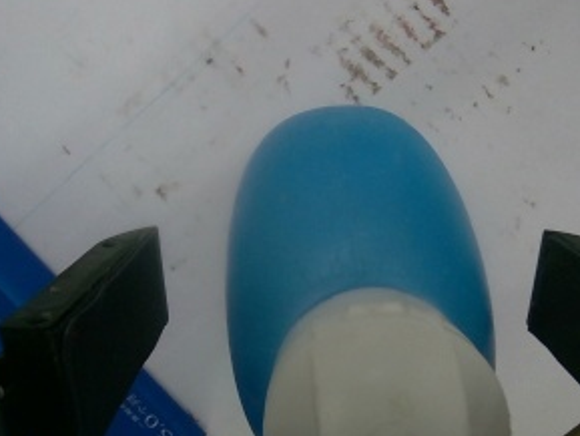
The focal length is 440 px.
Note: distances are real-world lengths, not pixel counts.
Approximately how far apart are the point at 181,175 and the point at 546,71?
0.207m

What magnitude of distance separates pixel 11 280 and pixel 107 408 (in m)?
0.180

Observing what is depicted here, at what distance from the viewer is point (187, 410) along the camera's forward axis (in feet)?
0.842

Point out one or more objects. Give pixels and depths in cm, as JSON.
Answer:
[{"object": "white cap", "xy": [384, 380], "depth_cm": 5.2}]

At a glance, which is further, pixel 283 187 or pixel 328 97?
pixel 328 97

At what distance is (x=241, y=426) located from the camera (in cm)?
25.8

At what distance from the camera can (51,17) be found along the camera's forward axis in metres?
0.239

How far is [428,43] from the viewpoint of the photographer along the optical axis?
0.231 m

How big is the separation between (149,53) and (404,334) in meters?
0.229

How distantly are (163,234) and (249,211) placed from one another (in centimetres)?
17.3

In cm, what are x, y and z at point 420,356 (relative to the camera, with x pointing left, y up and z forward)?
(-1.6, -1.7, 5.3)

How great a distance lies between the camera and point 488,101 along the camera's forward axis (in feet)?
0.762

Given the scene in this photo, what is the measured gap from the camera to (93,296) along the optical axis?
2.78 inches

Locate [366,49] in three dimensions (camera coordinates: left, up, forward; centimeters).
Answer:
(-4.1, 9.1, 23.3)

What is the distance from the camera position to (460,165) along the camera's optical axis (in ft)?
0.776

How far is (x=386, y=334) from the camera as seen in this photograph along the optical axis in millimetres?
56

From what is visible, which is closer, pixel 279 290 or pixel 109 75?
pixel 279 290

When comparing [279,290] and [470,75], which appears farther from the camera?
[470,75]
